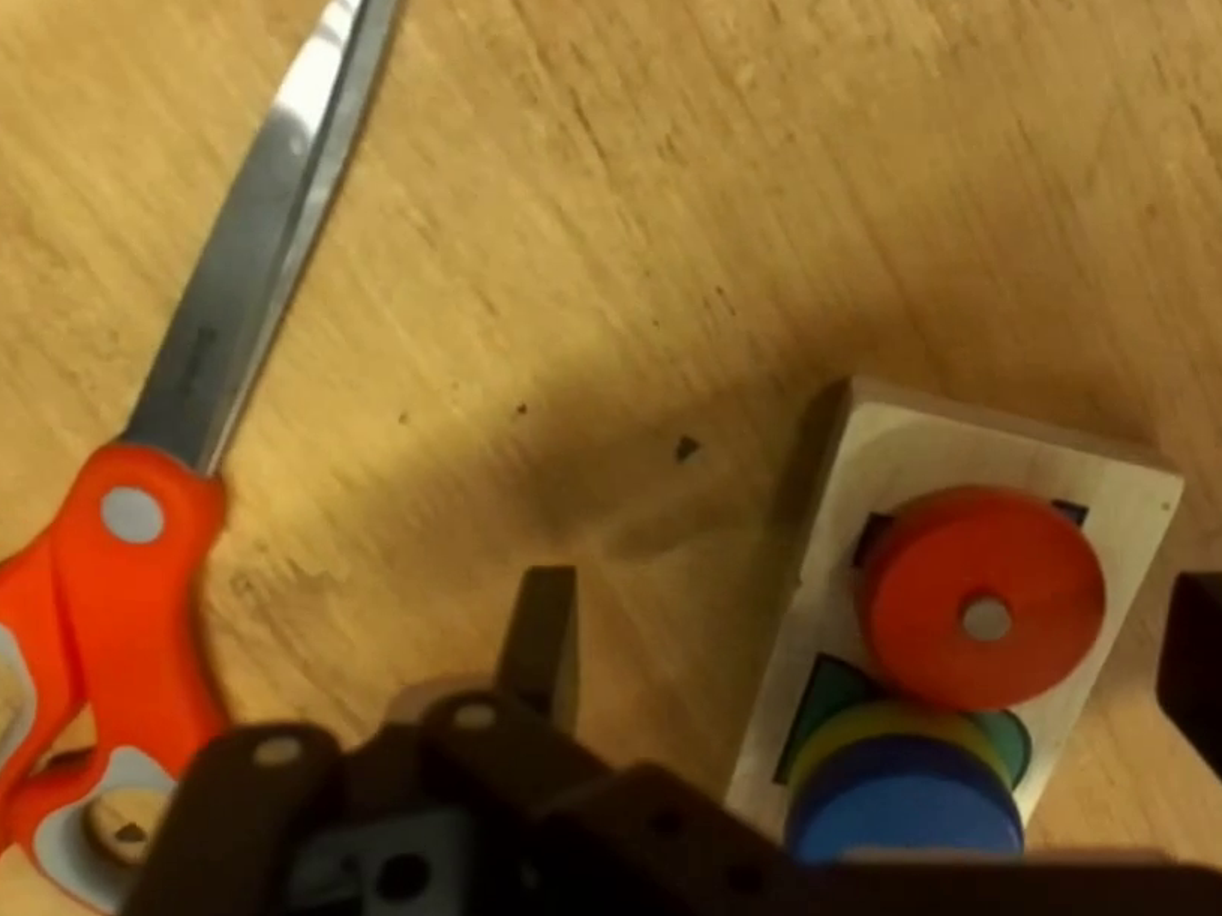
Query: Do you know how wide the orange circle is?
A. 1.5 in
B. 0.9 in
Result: A
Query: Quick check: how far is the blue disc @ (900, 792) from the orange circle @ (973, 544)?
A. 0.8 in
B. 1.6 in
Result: B
